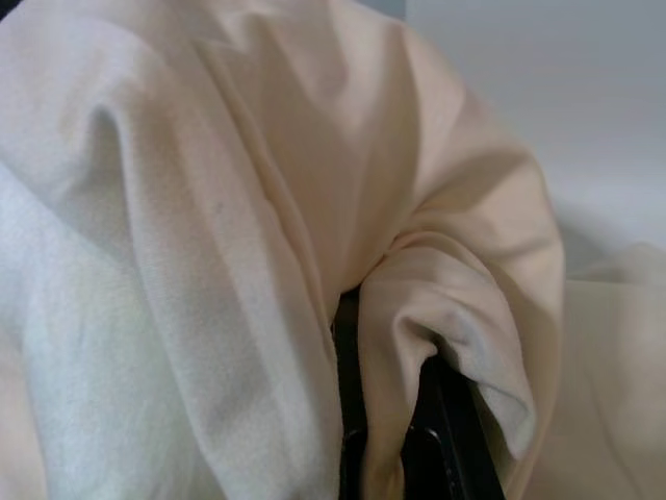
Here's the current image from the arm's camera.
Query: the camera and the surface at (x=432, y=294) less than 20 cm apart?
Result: Yep.
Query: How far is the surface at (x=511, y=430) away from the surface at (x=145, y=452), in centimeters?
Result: About 5.8 cm.
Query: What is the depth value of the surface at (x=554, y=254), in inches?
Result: About 4.2 in.
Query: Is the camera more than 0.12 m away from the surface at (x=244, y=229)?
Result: Nope.
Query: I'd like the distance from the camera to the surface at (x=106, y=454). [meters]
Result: About 0.060 m.
